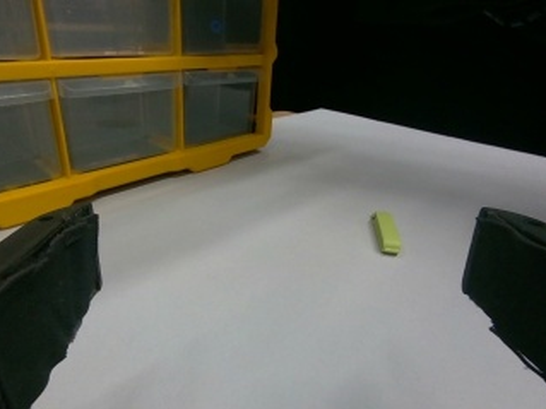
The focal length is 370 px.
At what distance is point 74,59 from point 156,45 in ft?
0.256

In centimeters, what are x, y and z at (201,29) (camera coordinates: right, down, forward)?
(-7.2, -17.4, 36.6)

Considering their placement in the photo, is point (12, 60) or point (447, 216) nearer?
point (12, 60)

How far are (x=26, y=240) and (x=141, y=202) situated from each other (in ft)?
0.896

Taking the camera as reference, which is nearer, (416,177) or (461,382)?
(461,382)

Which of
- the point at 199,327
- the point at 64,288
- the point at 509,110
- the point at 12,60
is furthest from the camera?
the point at 509,110

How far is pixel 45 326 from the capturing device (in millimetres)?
68

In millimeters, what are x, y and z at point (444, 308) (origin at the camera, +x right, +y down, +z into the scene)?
(106, 65, 239)

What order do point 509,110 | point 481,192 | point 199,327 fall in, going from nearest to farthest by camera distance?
point 199,327 < point 481,192 < point 509,110

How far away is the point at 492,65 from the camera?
692mm

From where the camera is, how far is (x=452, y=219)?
1.160 ft

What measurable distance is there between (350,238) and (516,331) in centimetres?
22.1

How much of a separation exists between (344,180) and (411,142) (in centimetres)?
21.8

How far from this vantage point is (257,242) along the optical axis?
29.0 cm

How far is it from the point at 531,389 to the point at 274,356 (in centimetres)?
12.7

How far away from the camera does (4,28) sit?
0.243 metres

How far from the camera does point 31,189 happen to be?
28.5cm

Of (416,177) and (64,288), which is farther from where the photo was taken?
(416,177)

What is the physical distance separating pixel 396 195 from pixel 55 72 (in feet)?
1.080

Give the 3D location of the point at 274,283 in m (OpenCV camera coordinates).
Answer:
(0.001, 0.052, 0.245)

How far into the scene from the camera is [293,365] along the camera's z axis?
0.617 ft

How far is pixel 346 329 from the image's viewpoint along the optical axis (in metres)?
0.214

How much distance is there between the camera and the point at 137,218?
308mm
